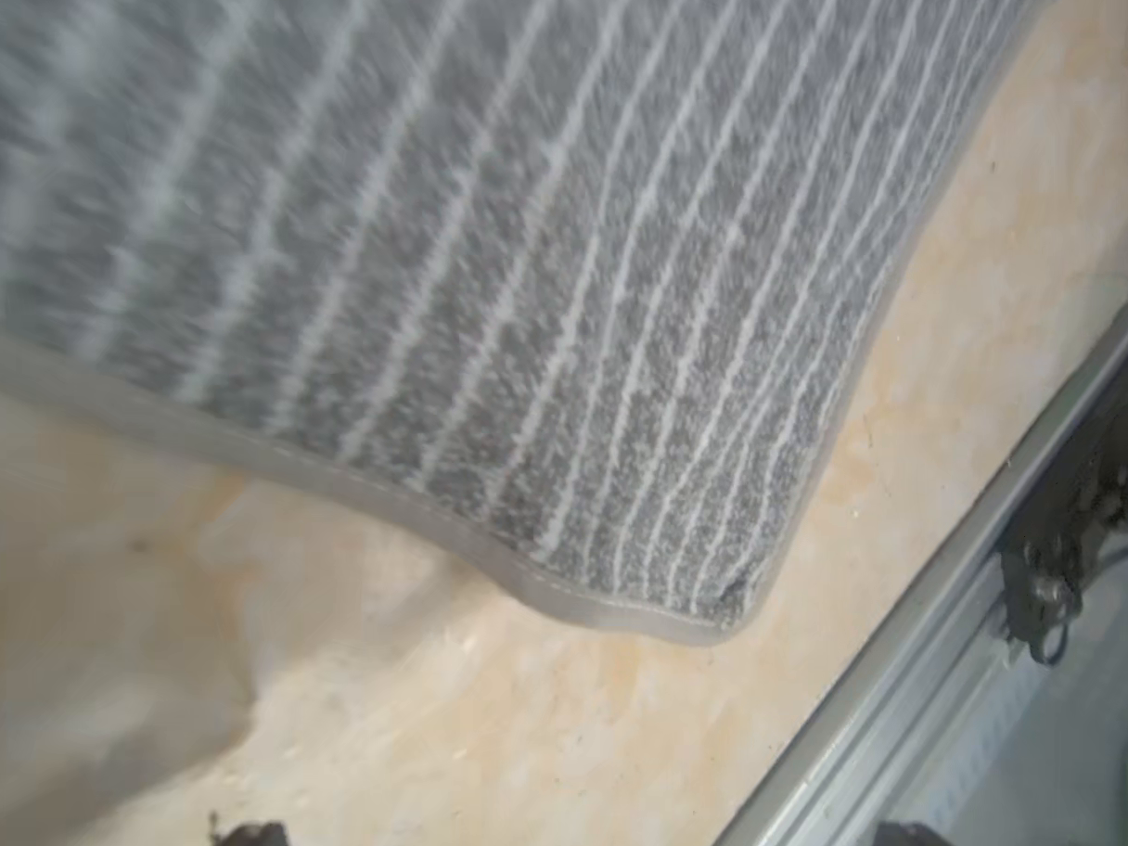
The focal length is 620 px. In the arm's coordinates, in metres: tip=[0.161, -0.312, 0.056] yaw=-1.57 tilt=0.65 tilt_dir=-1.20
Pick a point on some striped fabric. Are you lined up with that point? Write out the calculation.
Striped fabric: at (469, 190)
Where the gripper would land if lowered straight down: (439, 694)
Error right in the picture ~ 0.003 m
Error up in the picture ~ 0.088 m
Picture right, in the arm's axes = (cos(yaw), sin(yaw)) = (cos(-1.57), sin(-1.57)) = (0.001, -1.000)
Picture up, in the arm's axes = (-sin(yaw), cos(yaw)) = (1.000, 0.001)
Move = error right * picture right + error up * picture up = 0.003 * (0.001, -1.000) + 0.088 * (1.000, 0.001) = (0.088, -0.003) m
Goal = tip + move = (0.161, -0.312) + (0.088, -0.003) = (0.249, -0.315) m
Length of the move = sqrt(0.088**2 + (-0.003)**2) = 0.088 m
Lined up (within 0.02 m)? 0.088 >= 0.02, so no
